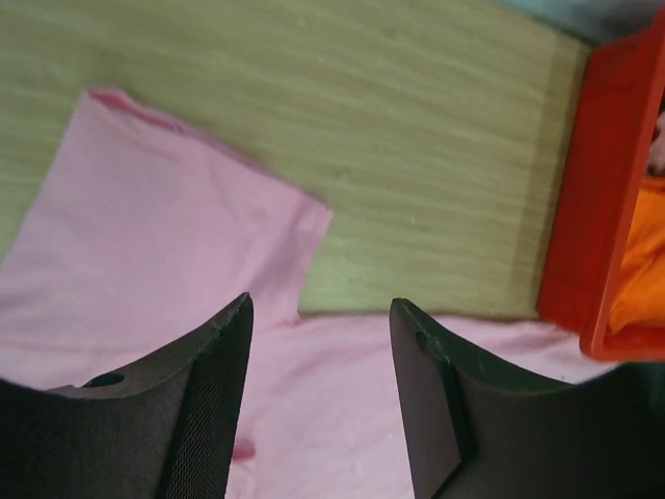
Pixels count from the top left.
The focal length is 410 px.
<question>Give the depth of the spot at pixel (x=193, y=99) relative to the camera.
1: 16.3 cm 2: 26.9 cm</question>
<answer>2</answer>
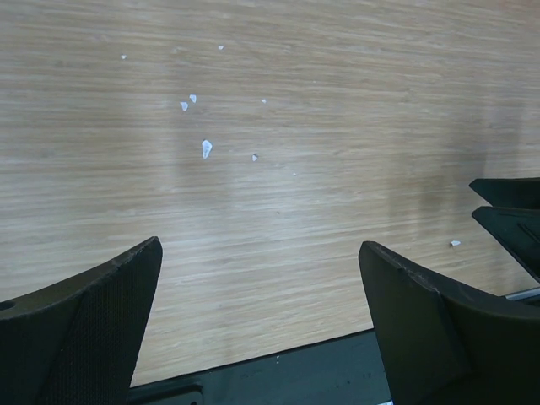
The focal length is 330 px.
<question>Give the depth of the spot at pixel (x=108, y=283) relative to the camera.
1: 1.0 cm 2: 2.2 cm 3: 4.6 cm 4: 9.6 cm</question>
<answer>4</answer>
